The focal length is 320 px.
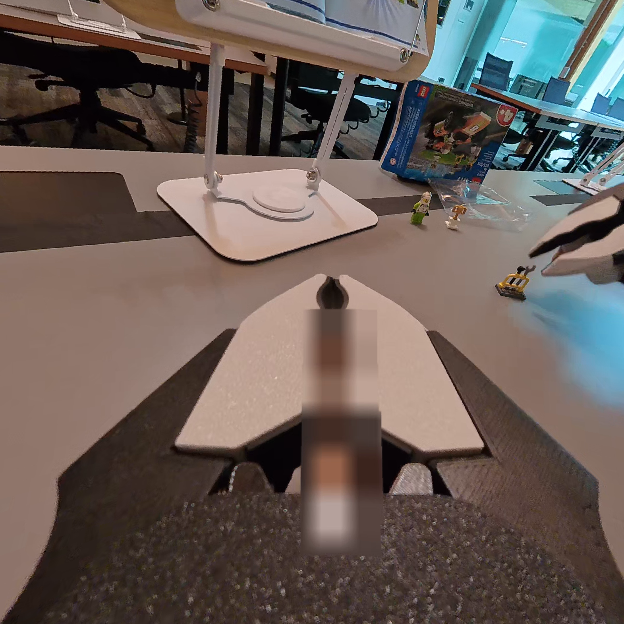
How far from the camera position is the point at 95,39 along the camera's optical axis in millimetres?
1066

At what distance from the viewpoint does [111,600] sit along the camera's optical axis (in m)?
0.04

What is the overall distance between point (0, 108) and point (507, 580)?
3.07 metres

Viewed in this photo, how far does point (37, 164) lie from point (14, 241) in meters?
0.14

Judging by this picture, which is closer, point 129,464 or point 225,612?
point 225,612

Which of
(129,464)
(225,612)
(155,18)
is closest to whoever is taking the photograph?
(225,612)

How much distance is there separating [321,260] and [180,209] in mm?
151

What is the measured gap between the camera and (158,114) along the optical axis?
2.57 meters

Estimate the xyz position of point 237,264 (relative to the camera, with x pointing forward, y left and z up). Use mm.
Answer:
(292, 65, 43)

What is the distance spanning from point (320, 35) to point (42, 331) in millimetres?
292

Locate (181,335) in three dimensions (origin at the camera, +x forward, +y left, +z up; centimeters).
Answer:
(22.6, 8.7, -1.5)

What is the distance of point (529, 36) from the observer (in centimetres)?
443.1

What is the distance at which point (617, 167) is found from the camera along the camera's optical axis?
89.8 cm

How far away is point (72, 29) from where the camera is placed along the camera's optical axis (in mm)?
1028

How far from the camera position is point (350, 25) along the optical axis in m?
0.27

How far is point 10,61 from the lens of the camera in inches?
45.32

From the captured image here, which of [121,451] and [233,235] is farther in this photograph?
[233,235]

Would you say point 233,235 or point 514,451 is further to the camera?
point 233,235

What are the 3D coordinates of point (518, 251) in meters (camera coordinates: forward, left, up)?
(0.439, -0.301, 0.089)

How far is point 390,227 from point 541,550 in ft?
1.31

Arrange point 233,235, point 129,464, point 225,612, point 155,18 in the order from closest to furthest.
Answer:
point 225,612
point 129,464
point 155,18
point 233,235

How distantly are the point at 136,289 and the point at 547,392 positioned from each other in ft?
1.09

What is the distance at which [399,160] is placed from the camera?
0.53m
